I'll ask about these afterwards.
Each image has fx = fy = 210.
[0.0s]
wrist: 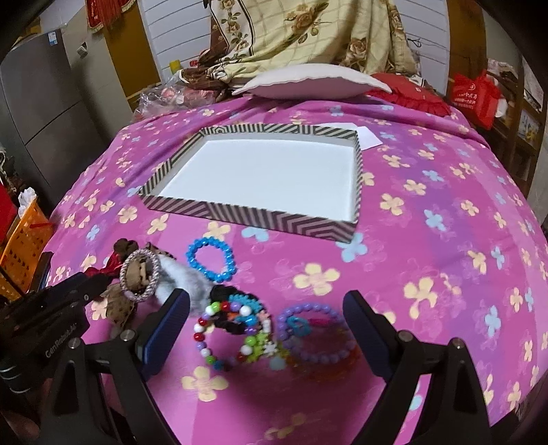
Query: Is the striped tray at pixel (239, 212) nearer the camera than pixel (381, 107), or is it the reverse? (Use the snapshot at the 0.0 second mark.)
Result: the striped tray at pixel (239, 212)
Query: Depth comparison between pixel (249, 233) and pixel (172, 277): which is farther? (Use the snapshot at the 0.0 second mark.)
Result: pixel (249, 233)
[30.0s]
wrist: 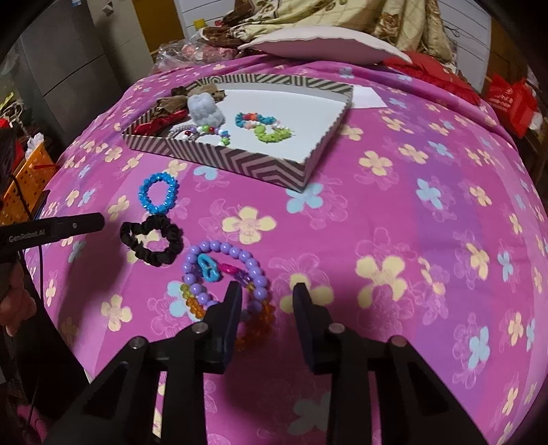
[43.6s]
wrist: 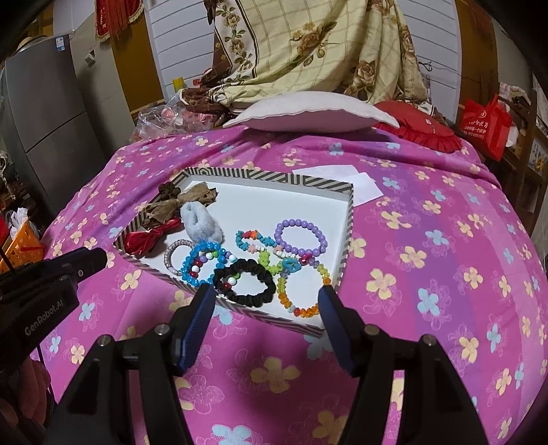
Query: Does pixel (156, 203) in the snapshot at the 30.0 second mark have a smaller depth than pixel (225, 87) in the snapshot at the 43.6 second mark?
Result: yes
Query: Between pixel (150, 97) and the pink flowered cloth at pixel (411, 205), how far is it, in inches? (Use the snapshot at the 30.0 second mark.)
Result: approx. 28.3 inches
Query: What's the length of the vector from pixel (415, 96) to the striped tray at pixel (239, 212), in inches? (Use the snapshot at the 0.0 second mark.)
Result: approx. 27.6 inches
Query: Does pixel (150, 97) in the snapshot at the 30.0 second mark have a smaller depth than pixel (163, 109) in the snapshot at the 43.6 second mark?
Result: yes
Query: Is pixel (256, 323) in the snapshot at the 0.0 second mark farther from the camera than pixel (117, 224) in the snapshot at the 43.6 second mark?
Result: no
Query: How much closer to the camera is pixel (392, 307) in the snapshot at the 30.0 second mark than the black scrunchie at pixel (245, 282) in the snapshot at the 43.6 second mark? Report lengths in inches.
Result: 4.7 inches
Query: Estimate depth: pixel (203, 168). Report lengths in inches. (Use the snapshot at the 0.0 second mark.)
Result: approx. 14.5 inches
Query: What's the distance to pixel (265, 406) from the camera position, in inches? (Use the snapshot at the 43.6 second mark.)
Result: approx. 5.8 inches
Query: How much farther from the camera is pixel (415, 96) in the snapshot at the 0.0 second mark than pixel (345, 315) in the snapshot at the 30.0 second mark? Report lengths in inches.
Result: 12.0 inches
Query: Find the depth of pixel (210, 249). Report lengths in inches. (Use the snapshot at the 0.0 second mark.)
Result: approx. 9.9 inches
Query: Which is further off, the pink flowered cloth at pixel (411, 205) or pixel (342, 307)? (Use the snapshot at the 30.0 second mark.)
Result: the pink flowered cloth at pixel (411, 205)
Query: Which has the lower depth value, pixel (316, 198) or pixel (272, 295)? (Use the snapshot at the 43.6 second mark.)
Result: pixel (272, 295)
